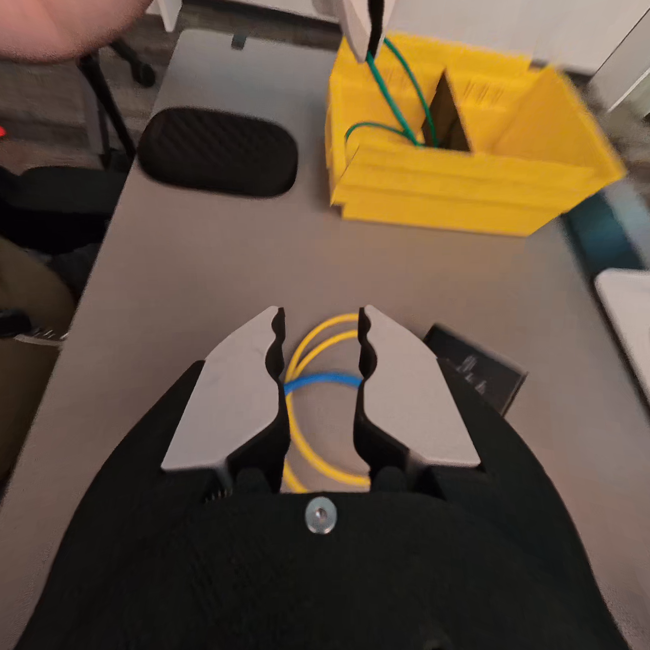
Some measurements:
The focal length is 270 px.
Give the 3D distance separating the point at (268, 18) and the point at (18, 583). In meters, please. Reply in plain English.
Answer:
The real-world distance between the point at (268, 18) and the point at (18, 583) is approximately 2.997 m.
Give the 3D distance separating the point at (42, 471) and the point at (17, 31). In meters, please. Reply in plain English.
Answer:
The real-world distance between the point at (42, 471) and the point at (17, 31) is approximately 0.391 m.
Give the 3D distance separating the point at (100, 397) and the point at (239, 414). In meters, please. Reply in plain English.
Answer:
The real-world distance between the point at (100, 397) and the point at (239, 414) is approximately 0.221 m.
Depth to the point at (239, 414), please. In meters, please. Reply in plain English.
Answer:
The distance between the lens and the point at (239, 414) is 0.074 m.
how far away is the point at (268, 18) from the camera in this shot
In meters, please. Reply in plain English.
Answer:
The camera sees the point at (268, 18) at a depth of 1.974 m.
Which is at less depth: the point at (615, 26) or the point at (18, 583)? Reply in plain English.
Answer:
For the point at (615, 26) versus the point at (18, 583), closer to the camera is the point at (18, 583).
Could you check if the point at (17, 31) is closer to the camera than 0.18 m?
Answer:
nope
